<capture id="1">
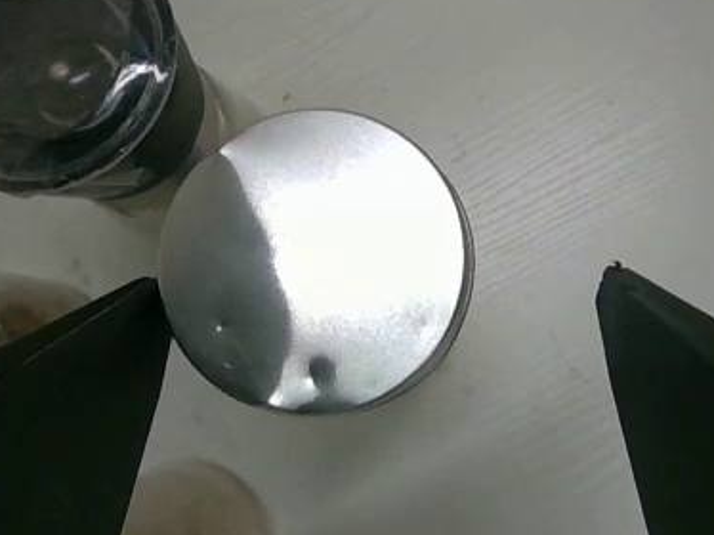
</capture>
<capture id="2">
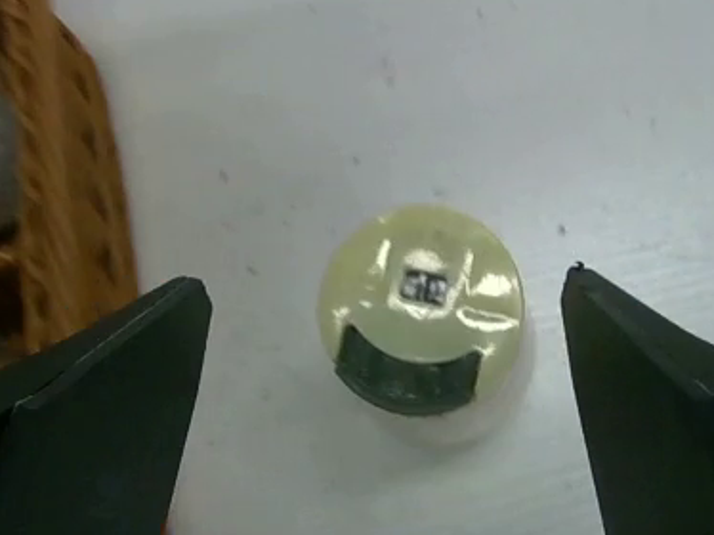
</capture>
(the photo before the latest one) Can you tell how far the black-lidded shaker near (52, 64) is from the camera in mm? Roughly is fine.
172 mm
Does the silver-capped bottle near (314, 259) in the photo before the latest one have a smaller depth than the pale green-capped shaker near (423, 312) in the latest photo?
Yes
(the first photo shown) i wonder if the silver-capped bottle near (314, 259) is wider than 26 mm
Yes
